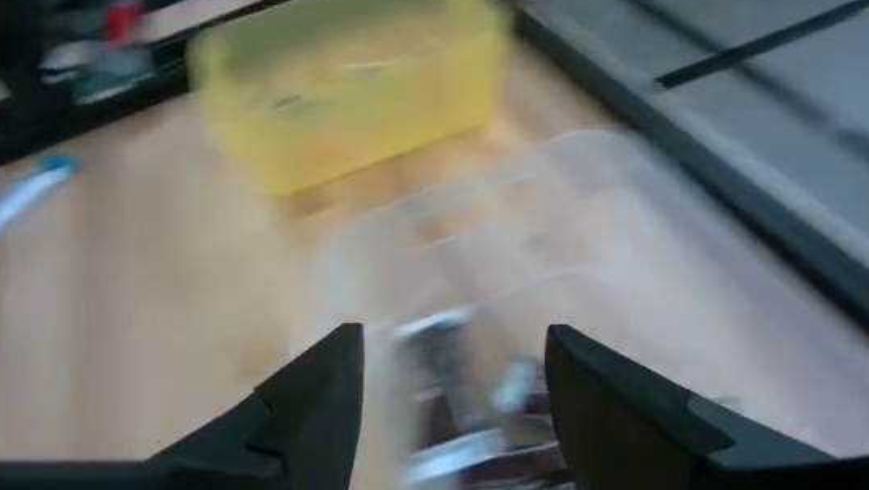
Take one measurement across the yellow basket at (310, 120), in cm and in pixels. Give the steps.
Real size ≈ 18.4 cm
Edges: (212, 124), (507, 20)
Size in pixels = sqrt((507 - 212)^2 + (124 - 20)^2) = 313 px
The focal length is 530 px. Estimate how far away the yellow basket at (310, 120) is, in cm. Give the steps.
Depth = focal length * real size / size in pixels = 530 * 18.4 / 313 = 31.2 cm
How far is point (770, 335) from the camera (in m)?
0.237
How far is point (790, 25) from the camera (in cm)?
171.0
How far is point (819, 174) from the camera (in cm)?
134.6
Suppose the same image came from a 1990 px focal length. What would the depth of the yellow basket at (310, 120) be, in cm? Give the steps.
Depth = focal length * real size / size in pixels = 1990 * 18.4 / 313 = 117.0 cm
